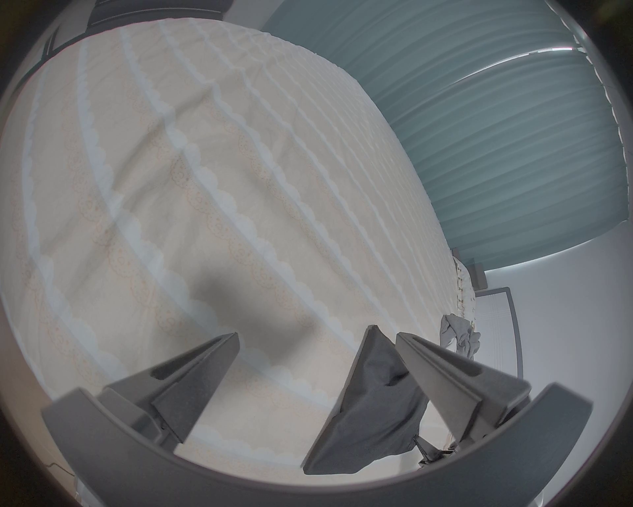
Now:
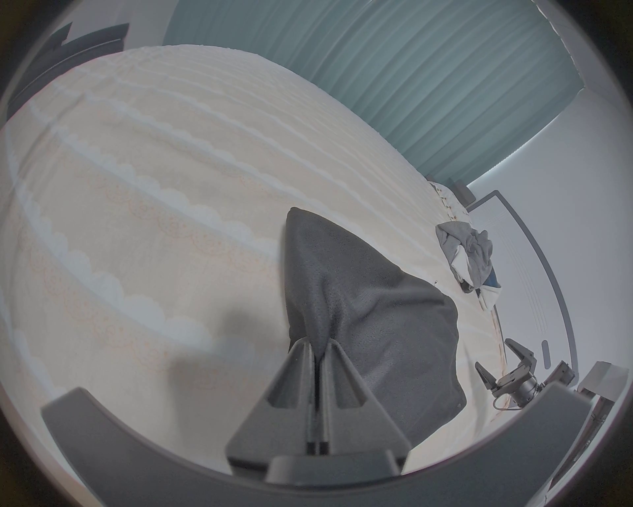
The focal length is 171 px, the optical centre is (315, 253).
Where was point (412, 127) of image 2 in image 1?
[461, 202]
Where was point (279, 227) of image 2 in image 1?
[364, 332]
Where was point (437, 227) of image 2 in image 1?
[444, 317]
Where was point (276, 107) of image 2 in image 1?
[375, 188]
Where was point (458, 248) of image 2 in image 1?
[452, 339]
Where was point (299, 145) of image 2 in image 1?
[384, 246]
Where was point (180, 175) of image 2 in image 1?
[323, 285]
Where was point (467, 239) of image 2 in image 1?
[462, 335]
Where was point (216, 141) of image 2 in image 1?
[343, 244]
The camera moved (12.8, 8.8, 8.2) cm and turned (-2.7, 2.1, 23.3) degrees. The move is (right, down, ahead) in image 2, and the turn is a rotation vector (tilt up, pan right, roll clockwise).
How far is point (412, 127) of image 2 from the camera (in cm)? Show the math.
Match in image 1: (461, 202)
Lens distortion: too large to triangulate
Depth ~ 106.6 cm
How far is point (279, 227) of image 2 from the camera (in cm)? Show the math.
Match in image 1: (364, 332)
Lens distortion: too large to triangulate
Depth ~ 14.6 cm
